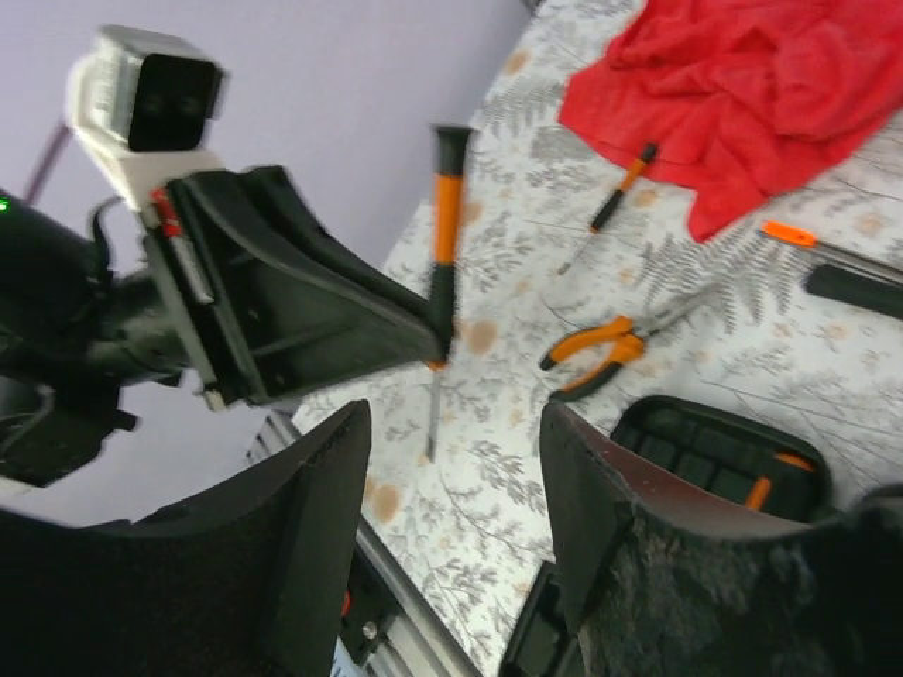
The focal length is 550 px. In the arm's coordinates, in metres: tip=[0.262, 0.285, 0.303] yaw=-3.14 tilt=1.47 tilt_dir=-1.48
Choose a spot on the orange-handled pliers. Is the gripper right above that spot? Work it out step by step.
Orange-handled pliers: at (628, 334)
Going straight down, the gripper lands at: (770, 566)
Offset right in the image: about -0.053 m
Offset up in the image: about 0.182 m
Image right, in the arm's axes = (cos(yaw), sin(yaw)) = (cos(-3.14), sin(-3.14)) = (-1.000, -0.002)
Image up, in the arm's axes = (-sin(yaw), cos(yaw)) = (0.002, -1.000)
Move = offset right * image right + offset up * image up = -0.053 * (-1.000, -0.002) + 0.182 * (0.002, -1.000) = (0.053, -0.182) m
Target = tip + move = (0.262, 0.285) + (0.053, -0.182) = (0.315, 0.103) m
Distance to move = sqrt(0.053^2 + (-0.182)^2) = 0.190 m
Lined up (within 0.02 m)? 0.190 >= 0.02, so no
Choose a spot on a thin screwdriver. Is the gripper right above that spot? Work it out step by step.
Thin screwdriver: at (651, 151)
Going straight down, the gripper lands at: (770, 566)
Offset right in the image: about 0.005 m, ignoring height (the point only appears left of the landing spot because of the viewpoint)
Offset up in the image: about 0.353 m
Image right, in the arm's axes = (cos(yaw), sin(yaw)) = (cos(-3.14), sin(-3.14)) = (-1.000, -0.002)
Image up, in the arm's axes = (-sin(yaw), cos(yaw)) = (0.002, -1.000)
Move = offset right * image right + offset up * image up = 0.005 * (-1.000, -0.002) + 0.353 * (0.002, -1.000) = (-0.004, -0.353) m
Target = tip + move = (0.262, 0.285) + (-0.004, -0.353) = (0.258, -0.068) m
Distance to move = sqrt((-0.004)^2 + (-0.353)^2) = 0.353 m
Lined up (within 0.02 m)? 0.353 >= 0.02, so no
